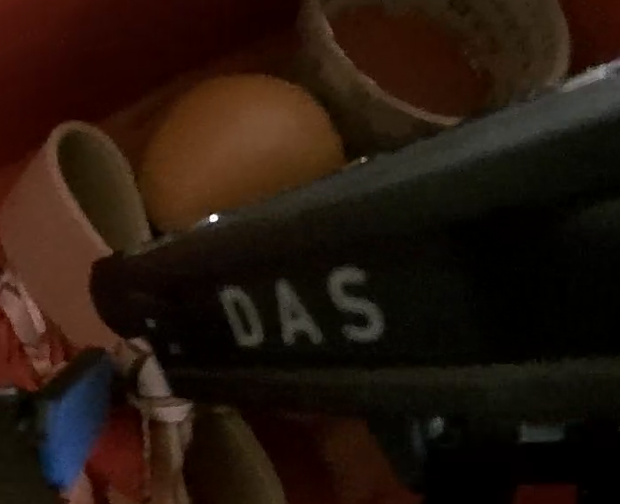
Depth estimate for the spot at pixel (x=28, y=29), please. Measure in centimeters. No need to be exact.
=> 15 cm
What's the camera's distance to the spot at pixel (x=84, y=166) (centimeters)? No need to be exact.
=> 18 cm
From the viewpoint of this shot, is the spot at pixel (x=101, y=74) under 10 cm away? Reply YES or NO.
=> NO
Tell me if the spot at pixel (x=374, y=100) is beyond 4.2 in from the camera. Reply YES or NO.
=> YES
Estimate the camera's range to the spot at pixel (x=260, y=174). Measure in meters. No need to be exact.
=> 0.17 m
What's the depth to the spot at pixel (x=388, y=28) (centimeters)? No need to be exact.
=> 24 cm
